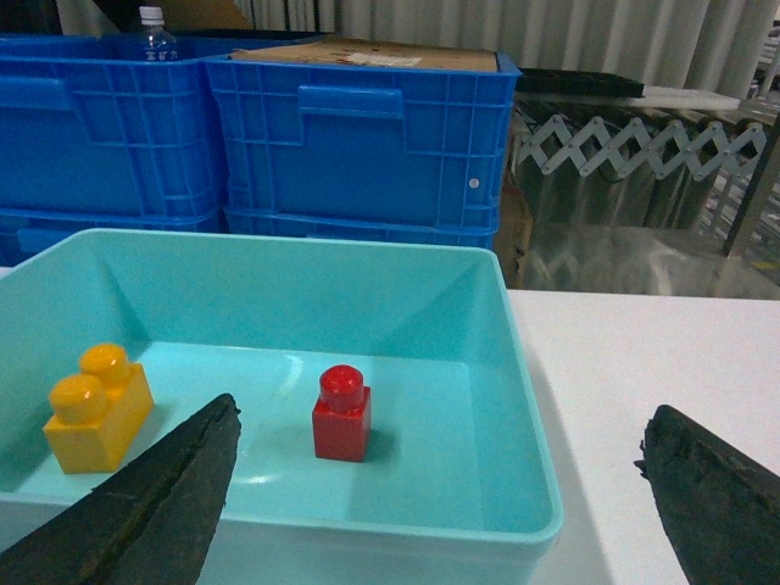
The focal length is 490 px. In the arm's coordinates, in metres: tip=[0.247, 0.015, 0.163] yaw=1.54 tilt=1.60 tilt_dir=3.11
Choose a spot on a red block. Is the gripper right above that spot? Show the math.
Red block: at (343, 414)
Spot straight below the gripper: below the picture
Error right in the picture ≈ -0.042 m
Error up in the picture ≈ 0.144 m
Picture right, in the arm's axes = (cos(yaw), sin(yaw)) = (cos(1.54), sin(1.54)) = (0.031, 1.000)
Picture up, in the arm's axes = (-sin(yaw), cos(yaw)) = (-1.000, 0.031)
Move = error right × picture right + error up × picture up = -0.042 × (0.031, 1.000) + 0.144 × (-1.000, 0.031) = (-0.145, -0.038) m
Goal = tip + move = (0.247, 0.015) + (-0.145, -0.038) = (0.102, -0.023) m
Length of the move = √((-0.145)² + (-0.038)²) = 0.150 m
Lined up (within 0.02 m)? 0.150 ≥ 0.02, so no
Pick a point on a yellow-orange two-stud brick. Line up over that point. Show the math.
Yellow-orange two-stud brick: at (98, 407)
Spot straight below the gripper: below the picture
Error right in the picture ≈ -0.180 m
Error up in the picture ≈ 0.134 m
Picture right, in the arm's axes = (cos(yaw), sin(yaw)) = (cos(1.54), sin(1.54)) = (0.031, 1.000)
Picture up, in the arm's axes = (-sin(yaw), cos(yaw)) = (-1.000, 0.031)
Move = error right × picture right + error up × picture up = -0.180 × (0.031, 1.000) + 0.134 × (-1.000, 0.031) = (-0.140, -0.176) m
Goal = tip + move = (0.247, 0.015) + (-0.140, -0.176) = (0.107, -0.161) m
Length of the move = √((-0.140)² + (-0.176)²) = 0.225 m
Lined up already (within 0.02 m)? 0.225 ≥ 0.02, so no
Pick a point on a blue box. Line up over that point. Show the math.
Blue box: at (523, 402)
Spot straight below the gripper: below the picture
Error right in the picture ≈ 0.047 m
Error up in the picture ≈ 0.096 m
Picture right, in the arm's axes = (cos(yaw), sin(yaw)) = (cos(1.54), sin(1.54)) = (0.031, 1.000)
Picture up, in the arm's axes = (-sin(yaw), cos(yaw)) = (-1.000, 0.031)
Move = error right × picture right + error up × picture up = 0.047 × (0.031, 1.000) + 0.096 × (-1.000, 0.031) = (-0.095, 0.050) m
Goal = tip + move = (0.247, 0.015) + (-0.095, 0.050) = (0.152, 0.065) m
Length of the move = √((-0.095)² + 0.050²) = 0.107 m
Lined up already (within 0.02 m)? 0.107 ≥ 0.02, so no
